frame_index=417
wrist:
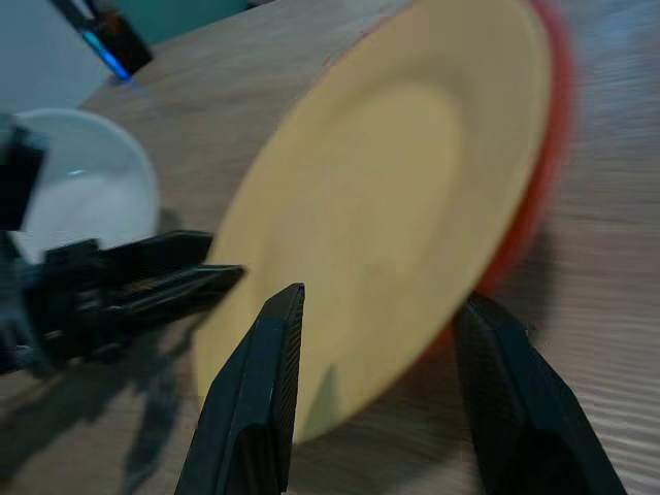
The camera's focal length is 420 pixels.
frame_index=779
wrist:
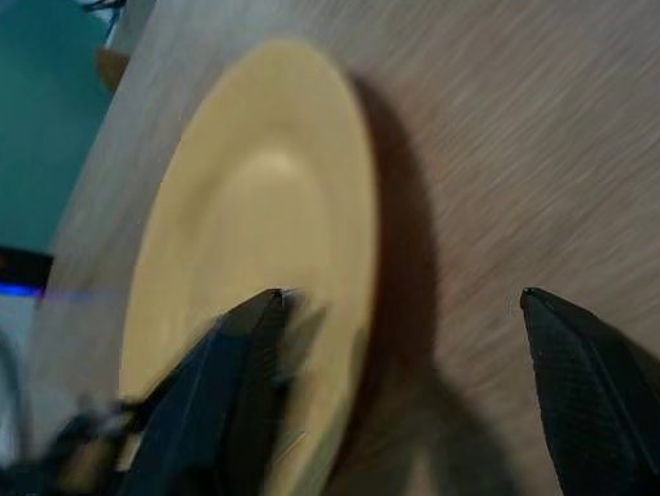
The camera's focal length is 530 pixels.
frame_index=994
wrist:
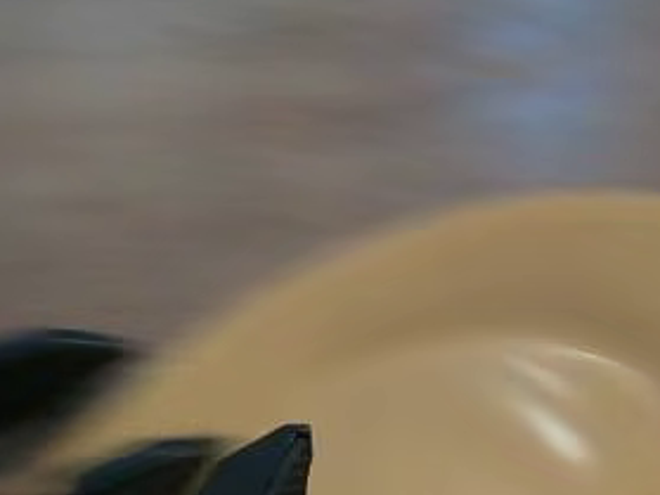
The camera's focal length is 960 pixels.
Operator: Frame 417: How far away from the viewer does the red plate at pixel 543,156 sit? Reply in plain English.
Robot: Around 9.6 cm.
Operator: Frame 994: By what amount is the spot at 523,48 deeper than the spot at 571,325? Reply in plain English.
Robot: 16.7 cm farther.
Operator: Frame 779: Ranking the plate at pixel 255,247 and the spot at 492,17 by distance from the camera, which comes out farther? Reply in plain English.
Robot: The plate at pixel 255,247 lies farther out.
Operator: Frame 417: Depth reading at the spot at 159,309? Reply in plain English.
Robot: 21.4 cm from the camera.
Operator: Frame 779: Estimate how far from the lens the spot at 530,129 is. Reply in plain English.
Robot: I'd say 12.1 cm.
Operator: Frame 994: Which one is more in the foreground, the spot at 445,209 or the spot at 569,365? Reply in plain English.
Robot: The spot at 569,365 is closer.
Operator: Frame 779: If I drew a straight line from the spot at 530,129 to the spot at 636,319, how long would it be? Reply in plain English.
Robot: 4.9 cm
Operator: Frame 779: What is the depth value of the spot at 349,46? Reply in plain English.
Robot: About 19.8 cm from the camera.
